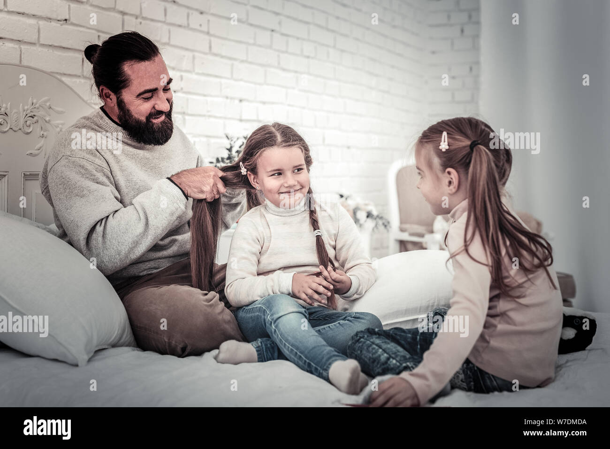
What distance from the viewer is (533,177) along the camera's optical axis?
7.51 feet

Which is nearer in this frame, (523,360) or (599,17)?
(523,360)

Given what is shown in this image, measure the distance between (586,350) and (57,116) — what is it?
1507 millimetres

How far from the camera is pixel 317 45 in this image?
2443 millimetres

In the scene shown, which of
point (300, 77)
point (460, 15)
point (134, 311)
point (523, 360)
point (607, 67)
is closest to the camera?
point (523, 360)

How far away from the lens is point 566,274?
1.92 meters

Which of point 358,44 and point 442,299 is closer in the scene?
point 442,299

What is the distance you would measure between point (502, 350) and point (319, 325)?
1.14 feet

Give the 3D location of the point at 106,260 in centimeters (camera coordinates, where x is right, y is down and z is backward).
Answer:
(-43, 8, -106)

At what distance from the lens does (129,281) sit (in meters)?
1.16

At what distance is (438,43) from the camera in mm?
3066

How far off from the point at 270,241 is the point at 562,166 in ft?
5.02

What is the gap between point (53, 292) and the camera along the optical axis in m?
0.94

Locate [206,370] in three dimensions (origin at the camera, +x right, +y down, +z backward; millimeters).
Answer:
(-179, 266, -884)

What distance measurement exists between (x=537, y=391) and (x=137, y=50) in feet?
3.51

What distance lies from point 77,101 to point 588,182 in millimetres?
1832

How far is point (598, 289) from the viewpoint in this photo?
185 centimetres

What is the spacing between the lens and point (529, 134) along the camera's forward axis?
225cm

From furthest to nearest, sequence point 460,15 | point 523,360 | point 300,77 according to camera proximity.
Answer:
point 460,15 > point 300,77 > point 523,360

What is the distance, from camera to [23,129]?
4.48ft

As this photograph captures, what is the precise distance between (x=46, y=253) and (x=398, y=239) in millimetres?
1812

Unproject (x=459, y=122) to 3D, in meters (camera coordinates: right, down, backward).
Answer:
(0.29, -0.19, -0.92)

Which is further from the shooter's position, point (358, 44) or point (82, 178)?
point (358, 44)
